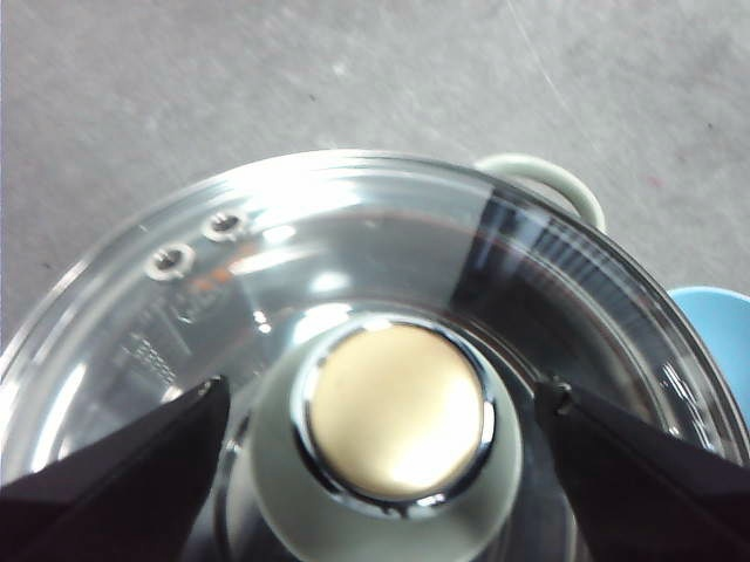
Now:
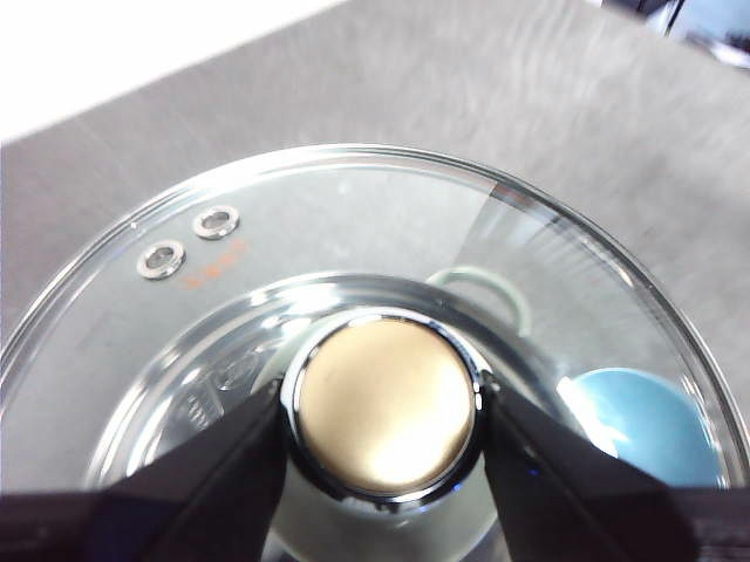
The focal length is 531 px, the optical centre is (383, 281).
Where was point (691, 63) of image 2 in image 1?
out of view
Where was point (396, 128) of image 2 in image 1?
[404, 1]
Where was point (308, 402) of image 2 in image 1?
moved
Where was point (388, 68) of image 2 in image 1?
out of view
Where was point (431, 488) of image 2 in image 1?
moved
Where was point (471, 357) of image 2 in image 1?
moved
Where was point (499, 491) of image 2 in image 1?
on the gripper
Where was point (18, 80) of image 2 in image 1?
out of view
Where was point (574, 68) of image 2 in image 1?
out of view
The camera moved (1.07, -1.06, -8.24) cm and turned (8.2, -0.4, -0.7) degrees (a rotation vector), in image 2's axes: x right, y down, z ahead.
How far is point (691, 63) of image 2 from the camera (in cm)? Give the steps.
Match in image 1: out of view, so can't triangulate
Estimated depth ≈ 72.6 cm
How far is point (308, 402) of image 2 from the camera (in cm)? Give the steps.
Match in image 1: it moved, so can't triangulate
Estimated depth ≈ 10.4 cm
